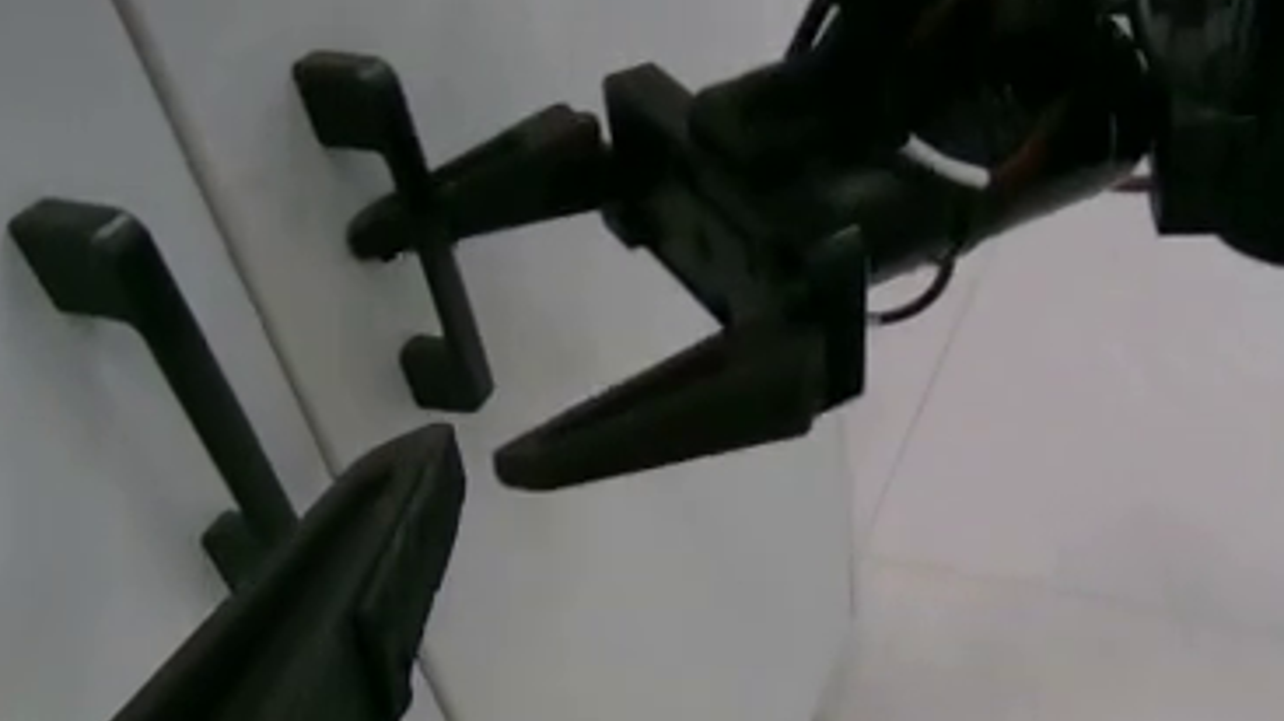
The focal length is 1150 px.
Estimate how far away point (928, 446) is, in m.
1.185
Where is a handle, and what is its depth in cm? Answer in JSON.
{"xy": [523, 180], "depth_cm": 32.3}
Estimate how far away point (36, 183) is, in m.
0.235
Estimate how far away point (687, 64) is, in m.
0.498
